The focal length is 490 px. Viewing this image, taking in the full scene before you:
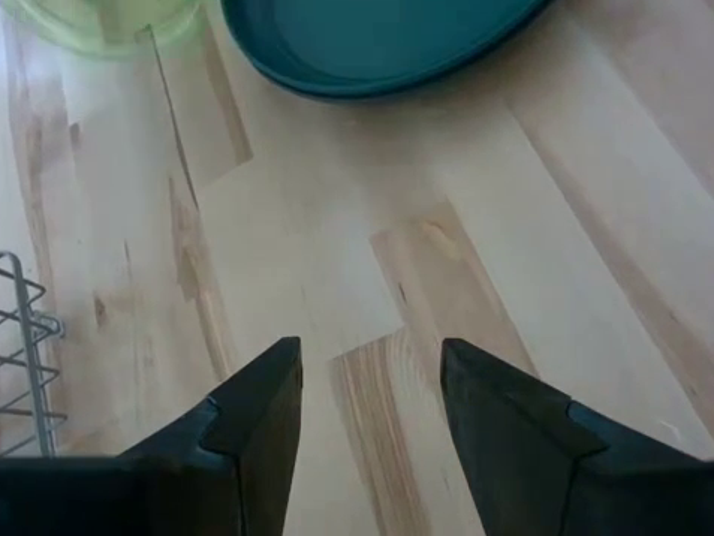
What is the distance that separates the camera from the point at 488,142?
9.28 inches

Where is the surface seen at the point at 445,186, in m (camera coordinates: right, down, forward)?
(0.042, -0.039, 0.237)

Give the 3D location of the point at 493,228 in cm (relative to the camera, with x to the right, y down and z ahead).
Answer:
(6.1, -1.8, 22.4)

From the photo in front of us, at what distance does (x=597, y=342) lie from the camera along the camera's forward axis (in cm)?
19.8

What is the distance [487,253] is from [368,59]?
125 millimetres

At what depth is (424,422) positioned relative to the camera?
0.21 meters

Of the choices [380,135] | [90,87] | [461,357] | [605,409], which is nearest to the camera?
[461,357]

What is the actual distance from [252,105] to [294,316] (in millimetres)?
136

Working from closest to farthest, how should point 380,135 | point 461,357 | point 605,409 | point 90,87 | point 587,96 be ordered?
point 461,357 < point 605,409 < point 587,96 < point 380,135 < point 90,87

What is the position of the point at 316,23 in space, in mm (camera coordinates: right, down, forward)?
(-24, -143, 282)

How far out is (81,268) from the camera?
0.998 ft

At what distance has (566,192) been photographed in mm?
218

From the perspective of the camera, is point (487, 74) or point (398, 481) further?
point (487, 74)

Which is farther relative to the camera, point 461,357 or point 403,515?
point 403,515

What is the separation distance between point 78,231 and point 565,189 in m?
0.29

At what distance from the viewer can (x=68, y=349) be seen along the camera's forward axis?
0.29 m

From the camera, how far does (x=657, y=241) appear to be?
0.20 m

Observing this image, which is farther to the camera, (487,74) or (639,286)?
(487,74)

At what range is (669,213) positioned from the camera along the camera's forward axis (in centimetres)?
20.2

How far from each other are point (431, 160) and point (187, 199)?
5.80 inches

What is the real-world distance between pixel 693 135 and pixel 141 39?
1.132 ft

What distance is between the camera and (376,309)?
0.760ft

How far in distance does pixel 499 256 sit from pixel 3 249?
34.0cm
